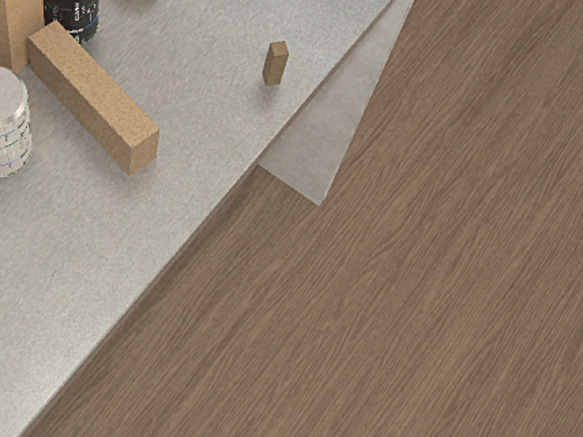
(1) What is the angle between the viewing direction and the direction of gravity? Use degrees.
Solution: Approximately 28 degrees.
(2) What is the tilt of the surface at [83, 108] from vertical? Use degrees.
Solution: Approximately 1 degree.
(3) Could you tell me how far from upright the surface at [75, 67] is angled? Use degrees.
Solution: Approximately 90 degrees.
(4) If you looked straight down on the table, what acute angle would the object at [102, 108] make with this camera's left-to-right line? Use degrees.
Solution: Approximately 46 degrees.
